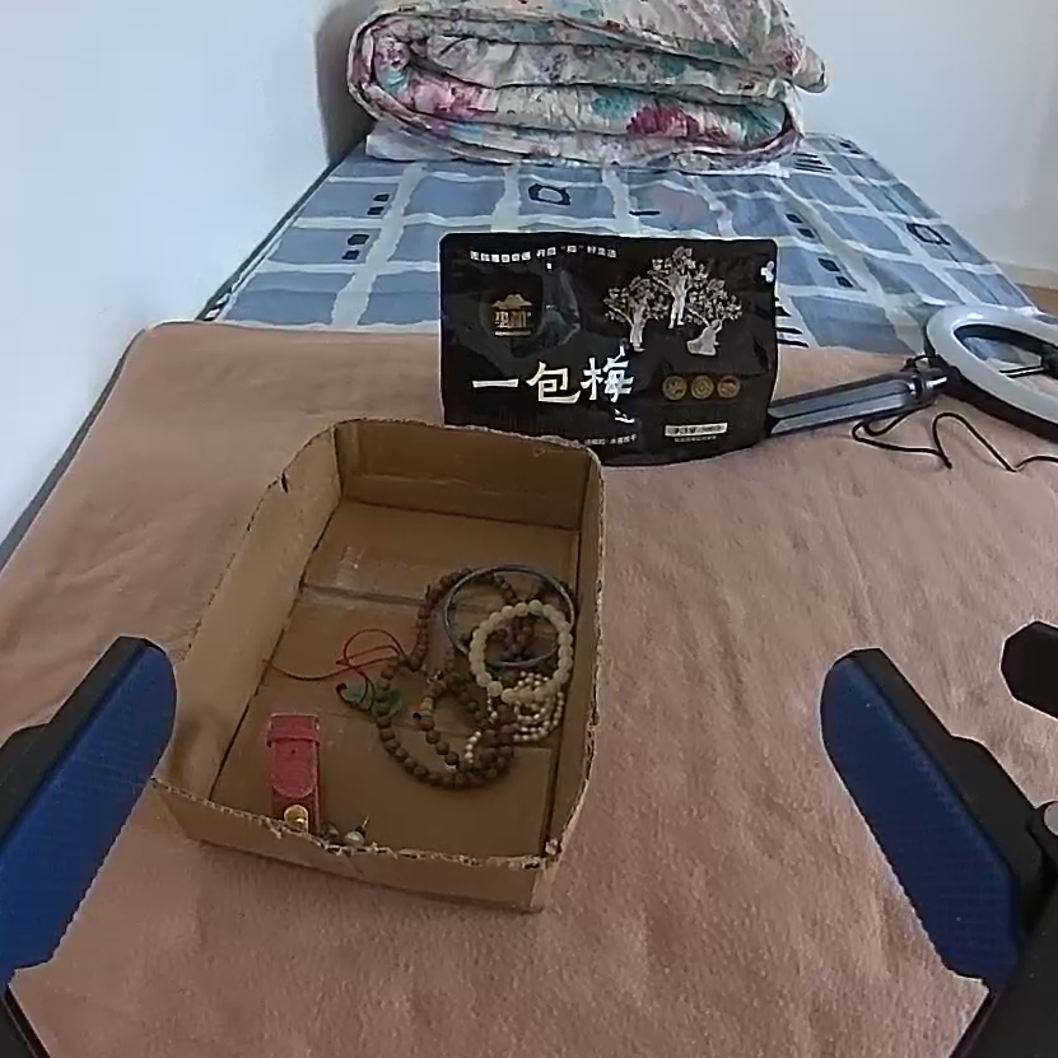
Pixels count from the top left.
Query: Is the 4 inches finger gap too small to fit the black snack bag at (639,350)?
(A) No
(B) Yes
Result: (B)
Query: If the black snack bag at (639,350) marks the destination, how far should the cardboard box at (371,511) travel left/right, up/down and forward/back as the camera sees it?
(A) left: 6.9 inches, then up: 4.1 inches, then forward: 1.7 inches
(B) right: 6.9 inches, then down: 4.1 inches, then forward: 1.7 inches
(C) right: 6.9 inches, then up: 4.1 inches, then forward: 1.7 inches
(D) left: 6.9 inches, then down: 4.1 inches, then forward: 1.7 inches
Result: (C)
